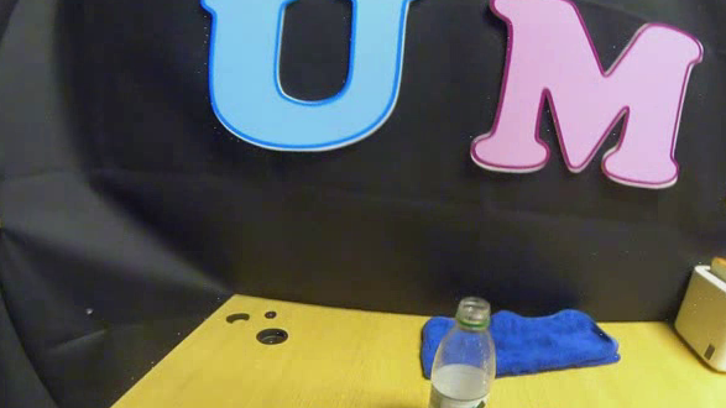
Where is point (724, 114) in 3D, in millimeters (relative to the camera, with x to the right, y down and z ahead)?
(584, -193, 435)

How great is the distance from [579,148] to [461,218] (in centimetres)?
21.3

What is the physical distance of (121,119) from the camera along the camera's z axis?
58.2 centimetres

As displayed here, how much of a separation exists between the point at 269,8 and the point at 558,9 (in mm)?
409

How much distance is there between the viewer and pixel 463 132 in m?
0.529

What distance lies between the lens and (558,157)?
52.0 cm

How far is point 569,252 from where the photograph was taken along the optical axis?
572mm

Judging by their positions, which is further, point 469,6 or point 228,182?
point 228,182

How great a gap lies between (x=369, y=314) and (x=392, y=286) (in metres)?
0.095

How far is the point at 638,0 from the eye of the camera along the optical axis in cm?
41.7

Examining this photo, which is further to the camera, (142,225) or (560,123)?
(142,225)

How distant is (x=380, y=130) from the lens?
1.782 ft

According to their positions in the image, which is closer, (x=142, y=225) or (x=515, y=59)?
(x=515, y=59)

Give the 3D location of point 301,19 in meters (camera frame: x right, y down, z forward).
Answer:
(-0.096, -0.299, 0.505)

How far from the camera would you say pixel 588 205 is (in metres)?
0.538

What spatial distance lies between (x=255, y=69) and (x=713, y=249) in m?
0.859

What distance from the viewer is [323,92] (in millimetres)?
531

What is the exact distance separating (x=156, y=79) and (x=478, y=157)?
0.526 metres

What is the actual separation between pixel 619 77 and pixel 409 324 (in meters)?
0.569

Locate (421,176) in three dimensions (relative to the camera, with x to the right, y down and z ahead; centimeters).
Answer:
(8.2, -4.6, 56.0)

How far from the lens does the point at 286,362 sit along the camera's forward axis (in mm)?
537
